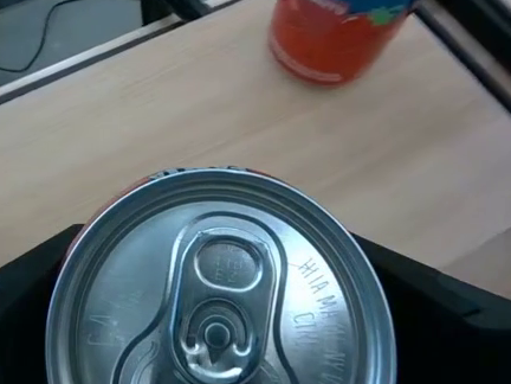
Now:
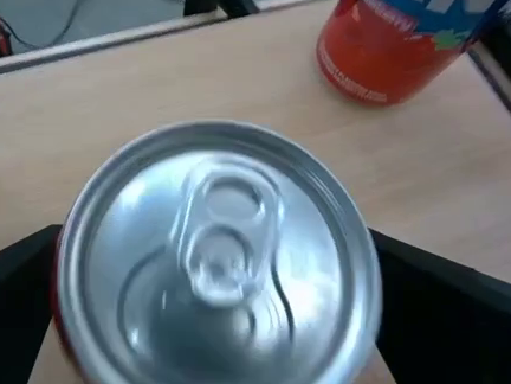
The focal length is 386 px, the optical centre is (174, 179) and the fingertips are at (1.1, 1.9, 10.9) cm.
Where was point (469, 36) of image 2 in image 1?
[402, 8]
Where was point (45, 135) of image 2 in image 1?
[24, 170]
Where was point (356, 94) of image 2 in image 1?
[311, 77]
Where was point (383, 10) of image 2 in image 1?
out of view
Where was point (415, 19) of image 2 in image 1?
[347, 3]
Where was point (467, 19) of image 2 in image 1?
out of view
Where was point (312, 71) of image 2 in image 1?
[268, 61]
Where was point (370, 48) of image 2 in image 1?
[313, 33]
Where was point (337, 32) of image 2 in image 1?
[282, 22]
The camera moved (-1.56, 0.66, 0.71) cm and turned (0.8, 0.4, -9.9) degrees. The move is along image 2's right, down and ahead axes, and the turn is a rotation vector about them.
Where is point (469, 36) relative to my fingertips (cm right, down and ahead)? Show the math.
Match in image 1: (402, 8)
Lens distortion: small
Without the rotation = (402, 8) rotated by (-0.8, -0.4, 9.9) degrees = (422, 56)
Disparity in x = 422 - 469 = -47 px
Pixels from centre = 422 - 174 = 248 px
Depth = (focal length * move right - pixels from centre * move ahead) / disparity = (386 * (-1.56) - 248 * 0.71) / (-47) = (-602.16 - 176.08) / (-47) = -778.24 / (-47) = 16.6 cm
Right of the camera = (x - centre x) * depth / focal length = (469 - 174) * 16.6 / 386 = 12.7 cm
Down from the camera = (y - centre y) * depth / focal length = (36 - 179) * 16.6 / 386 = -6.1 cm
Offset = (right, down, depth) - fingertips = (12.7, -6.1, 16.6) - (1.1, 1.9, 10.9) = (11.6, -8.0, 5.7) cm
Would the fingertips close on that exact spot? no
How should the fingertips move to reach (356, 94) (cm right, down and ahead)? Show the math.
Match in image 1: (311, 77)
Lens distortion: small
Without the rotation = (311, 77) rotated by (-0.8, -0.4, 9.9) degrees = (322, 108)
Disparity in x = 322 - 356 = -34 px
Pixels from centre = 322 - 174 = 148 px
Depth = (focal length * move right - pixels from centre * move ahead) / disparity = (386 * (-1.56) - 148 * 0.71) / (-34) = (-602.16 - 105.08) / (-34) = -707.24 / (-34) = 20.8 cm
Right of the camera = (x - centre x) * depth / focal length = (356 - 174) * 20.8 / 386 = 9.8 cm
Down from the camera = (y - centre y) * depth / focal length = (94 - 179) * 20.8 / 386 = -4.6 cm
Offset = (right, down, depth) - fingertips = (9.8, -4.6, 20.8) - (1.1, 1.9, 10.9) = (8.7, -6.5, 9.9) cm
Would the fingertips close on that exact spot? no
